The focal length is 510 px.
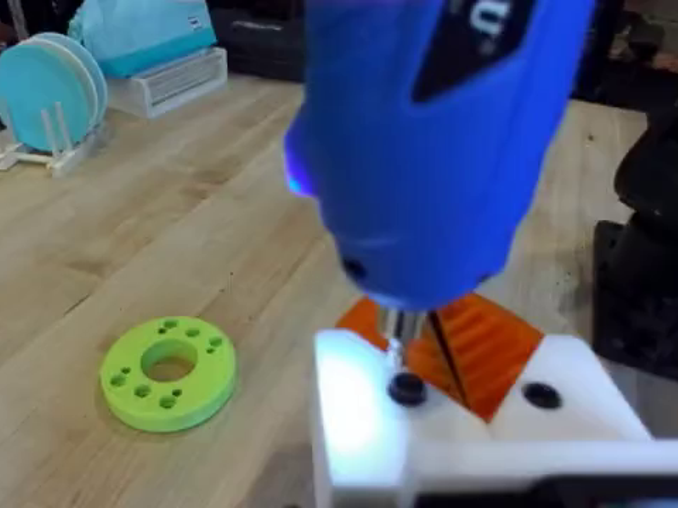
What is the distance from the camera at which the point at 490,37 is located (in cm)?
7.1

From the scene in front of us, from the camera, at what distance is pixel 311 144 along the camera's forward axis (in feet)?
0.273

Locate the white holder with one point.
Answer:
(472, 422)

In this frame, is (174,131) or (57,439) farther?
(174,131)

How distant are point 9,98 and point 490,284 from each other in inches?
21.39

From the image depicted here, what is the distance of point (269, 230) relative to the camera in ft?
1.642

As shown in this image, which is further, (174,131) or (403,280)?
(174,131)

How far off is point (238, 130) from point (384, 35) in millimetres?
639

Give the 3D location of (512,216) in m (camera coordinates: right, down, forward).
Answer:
(0.029, -0.006, 0.089)

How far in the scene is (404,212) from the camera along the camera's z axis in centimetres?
8.2

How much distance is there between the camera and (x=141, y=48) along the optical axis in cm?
66.4

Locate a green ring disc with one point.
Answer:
[170, 370]

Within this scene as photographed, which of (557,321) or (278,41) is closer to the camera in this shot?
(557,321)

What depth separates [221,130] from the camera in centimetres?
67.4

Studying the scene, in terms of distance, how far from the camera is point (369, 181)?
80 millimetres

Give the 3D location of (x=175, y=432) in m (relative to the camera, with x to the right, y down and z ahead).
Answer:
(-0.103, 0.113, 0.316)

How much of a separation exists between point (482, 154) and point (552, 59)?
0.053ft

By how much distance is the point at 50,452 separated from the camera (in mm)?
296

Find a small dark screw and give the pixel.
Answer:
(408,391)
